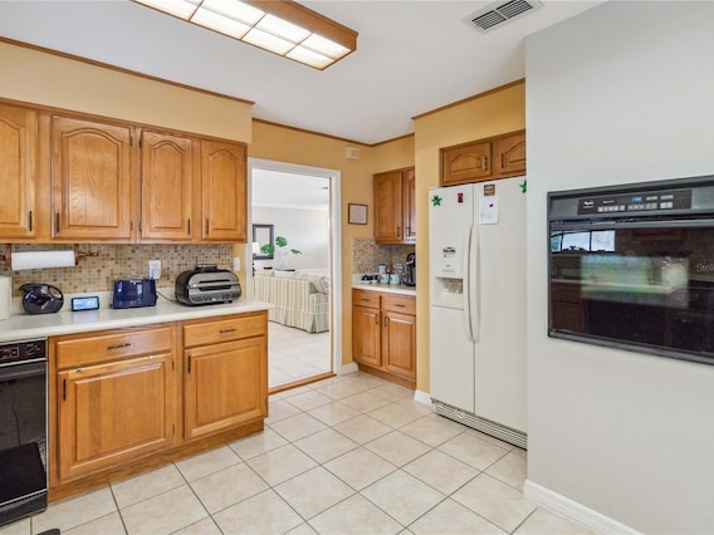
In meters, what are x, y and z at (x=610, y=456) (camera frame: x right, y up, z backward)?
(1.20, -0.90, -1.89)

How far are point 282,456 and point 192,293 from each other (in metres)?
1.27

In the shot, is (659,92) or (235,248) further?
(235,248)

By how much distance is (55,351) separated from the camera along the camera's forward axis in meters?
1.99

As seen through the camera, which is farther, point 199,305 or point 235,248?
point 235,248

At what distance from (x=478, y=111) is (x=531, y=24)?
0.99 metres

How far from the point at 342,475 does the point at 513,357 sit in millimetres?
1382

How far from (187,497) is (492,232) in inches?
100.0

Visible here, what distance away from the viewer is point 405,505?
208 centimetres

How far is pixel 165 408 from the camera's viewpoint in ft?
7.80

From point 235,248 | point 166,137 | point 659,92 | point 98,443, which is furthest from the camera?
point 235,248

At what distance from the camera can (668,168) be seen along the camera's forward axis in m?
1.73

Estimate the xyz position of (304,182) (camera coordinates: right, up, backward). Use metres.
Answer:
(-0.92, 1.47, -6.66)

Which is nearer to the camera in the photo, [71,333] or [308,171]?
[71,333]

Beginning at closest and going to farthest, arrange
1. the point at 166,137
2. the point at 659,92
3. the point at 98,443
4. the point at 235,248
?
the point at 659,92, the point at 98,443, the point at 166,137, the point at 235,248

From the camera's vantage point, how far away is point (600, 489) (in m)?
1.93

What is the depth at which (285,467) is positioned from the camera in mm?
2411

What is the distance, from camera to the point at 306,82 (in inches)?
106

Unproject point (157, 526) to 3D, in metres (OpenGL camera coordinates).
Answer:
(-0.99, -1.29, -1.87)

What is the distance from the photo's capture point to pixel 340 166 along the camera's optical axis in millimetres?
4152

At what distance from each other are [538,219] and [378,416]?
6.54ft

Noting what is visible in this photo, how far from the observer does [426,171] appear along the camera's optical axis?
3.44m

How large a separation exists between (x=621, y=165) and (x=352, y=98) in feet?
6.28
